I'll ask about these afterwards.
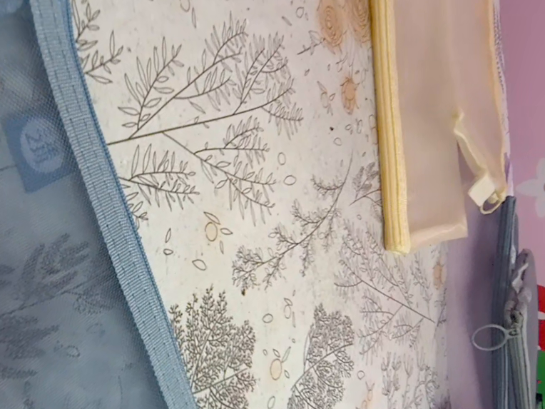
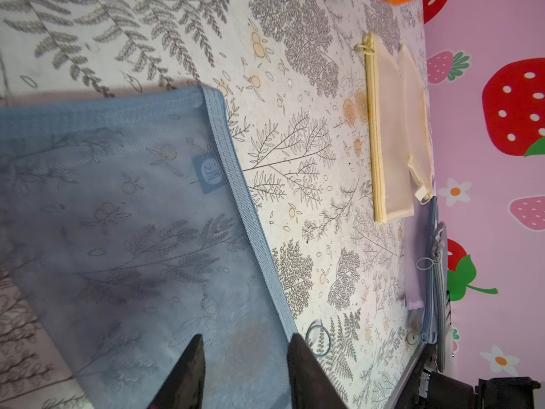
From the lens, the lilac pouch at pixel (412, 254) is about 403 mm away.
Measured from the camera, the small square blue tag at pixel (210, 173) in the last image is 138 mm away.
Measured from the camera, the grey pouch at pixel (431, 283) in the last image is 388 mm away.
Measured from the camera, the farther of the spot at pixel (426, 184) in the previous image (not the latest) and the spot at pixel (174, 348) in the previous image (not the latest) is the spot at pixel (426, 184) in the previous image (not the latest).
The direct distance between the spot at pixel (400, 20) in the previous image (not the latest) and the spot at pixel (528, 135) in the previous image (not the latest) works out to 377 mm.
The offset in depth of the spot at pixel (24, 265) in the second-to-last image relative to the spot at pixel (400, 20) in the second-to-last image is -233 mm.
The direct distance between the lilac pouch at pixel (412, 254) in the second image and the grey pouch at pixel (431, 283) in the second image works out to 47 mm.
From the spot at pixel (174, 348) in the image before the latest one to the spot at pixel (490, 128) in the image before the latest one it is 348 mm.
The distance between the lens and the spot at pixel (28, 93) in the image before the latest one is 126 mm.
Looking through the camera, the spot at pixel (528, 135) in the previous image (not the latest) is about 670 mm away.
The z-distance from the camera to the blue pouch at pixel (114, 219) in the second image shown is 100 mm.
